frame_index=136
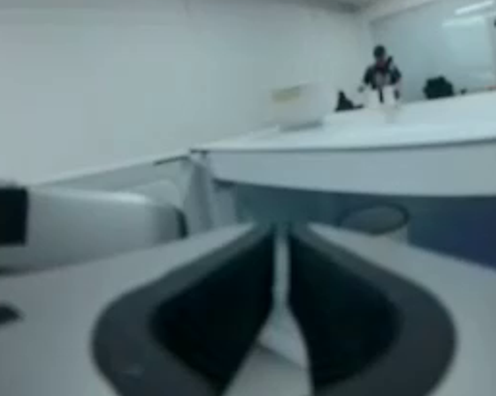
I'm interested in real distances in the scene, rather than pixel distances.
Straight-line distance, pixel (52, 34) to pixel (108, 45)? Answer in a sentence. The distance is about 0.58 m.
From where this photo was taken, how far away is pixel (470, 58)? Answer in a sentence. I'd say 3.52 m.
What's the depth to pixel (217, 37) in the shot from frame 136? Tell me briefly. Looks like 3.16 m.
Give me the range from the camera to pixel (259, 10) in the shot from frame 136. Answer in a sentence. Its depth is about 3.43 m.
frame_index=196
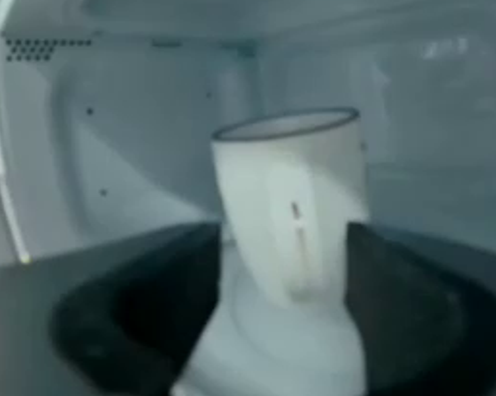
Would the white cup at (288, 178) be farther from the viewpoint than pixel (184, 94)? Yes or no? no
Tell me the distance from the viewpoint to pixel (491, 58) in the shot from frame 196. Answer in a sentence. It's 0.17 m away.
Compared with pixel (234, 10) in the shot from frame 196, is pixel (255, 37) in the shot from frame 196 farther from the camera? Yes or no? yes
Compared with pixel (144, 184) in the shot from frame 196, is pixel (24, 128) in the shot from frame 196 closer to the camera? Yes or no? yes
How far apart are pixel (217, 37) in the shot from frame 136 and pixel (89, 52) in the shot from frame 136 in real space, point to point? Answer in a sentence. It's about 1.52 m.
